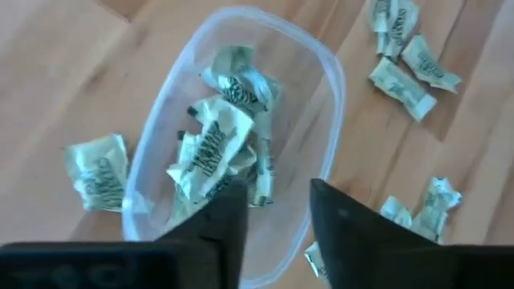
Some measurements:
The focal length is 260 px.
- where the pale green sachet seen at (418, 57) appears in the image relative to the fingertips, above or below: above
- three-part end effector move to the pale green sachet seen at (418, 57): 5.2 inches to the right, then 2.0 inches up, then 5.8 inches forward
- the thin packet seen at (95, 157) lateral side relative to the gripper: left
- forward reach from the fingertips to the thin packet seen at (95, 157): 1.8 inches
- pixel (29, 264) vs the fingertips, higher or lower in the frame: lower
